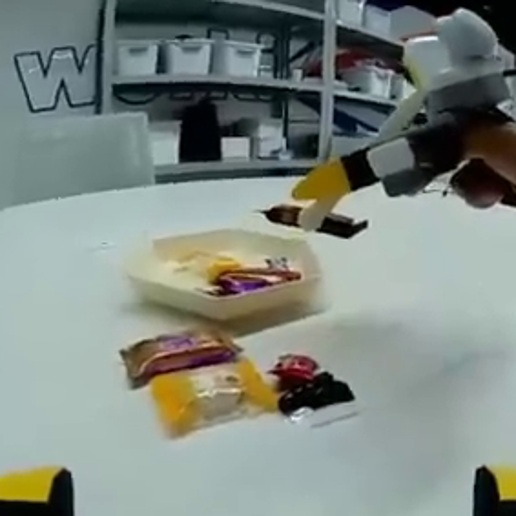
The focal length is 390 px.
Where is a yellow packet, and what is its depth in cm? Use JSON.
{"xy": [212, 394], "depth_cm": 23.7}
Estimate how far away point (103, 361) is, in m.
0.29
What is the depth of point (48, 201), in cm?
96.8
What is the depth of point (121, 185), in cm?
113.2
